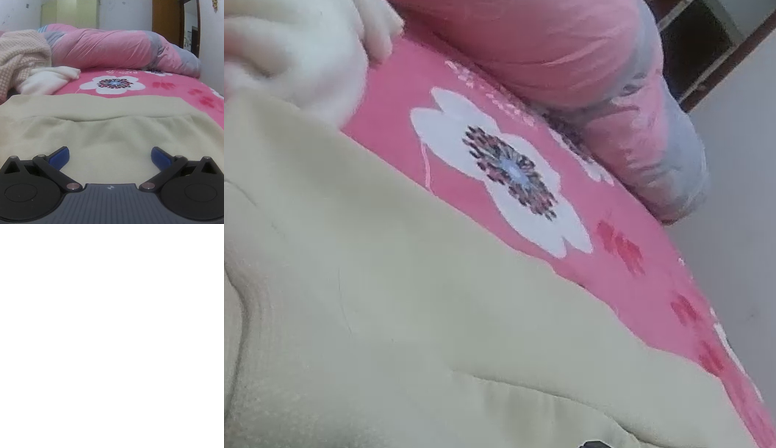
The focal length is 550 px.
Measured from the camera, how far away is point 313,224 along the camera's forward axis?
19.0 centimetres

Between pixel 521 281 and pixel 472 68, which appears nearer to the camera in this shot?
pixel 521 281

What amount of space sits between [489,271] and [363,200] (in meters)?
0.067

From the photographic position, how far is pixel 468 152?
0.497 m

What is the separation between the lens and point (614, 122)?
0.971 m

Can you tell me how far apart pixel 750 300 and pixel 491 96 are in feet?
4.154

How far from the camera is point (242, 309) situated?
82 millimetres

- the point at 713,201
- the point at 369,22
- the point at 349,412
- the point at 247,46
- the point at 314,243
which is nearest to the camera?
the point at 349,412

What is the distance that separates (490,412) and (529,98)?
2.297 ft

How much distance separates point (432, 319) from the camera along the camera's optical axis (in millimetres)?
204

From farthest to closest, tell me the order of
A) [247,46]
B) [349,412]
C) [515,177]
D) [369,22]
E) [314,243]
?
[515,177]
[369,22]
[247,46]
[314,243]
[349,412]

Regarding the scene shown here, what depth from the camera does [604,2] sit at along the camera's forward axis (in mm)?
751

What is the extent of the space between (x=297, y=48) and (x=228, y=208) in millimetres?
157

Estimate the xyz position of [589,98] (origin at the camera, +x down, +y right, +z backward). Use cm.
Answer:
(-20.3, 14.7, -87.0)

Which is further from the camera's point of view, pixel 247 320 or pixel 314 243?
pixel 314 243

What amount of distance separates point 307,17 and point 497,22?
43.3cm

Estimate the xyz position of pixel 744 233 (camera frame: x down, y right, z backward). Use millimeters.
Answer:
(3, 832, -1743)

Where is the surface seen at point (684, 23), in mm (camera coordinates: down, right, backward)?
(-1081, 1007, -2701)

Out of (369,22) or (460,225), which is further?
(369,22)

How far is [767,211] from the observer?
171.2 centimetres

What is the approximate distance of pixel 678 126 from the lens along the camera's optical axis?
3.664 feet

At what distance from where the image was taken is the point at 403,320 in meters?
0.191

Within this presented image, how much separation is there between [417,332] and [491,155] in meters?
0.360
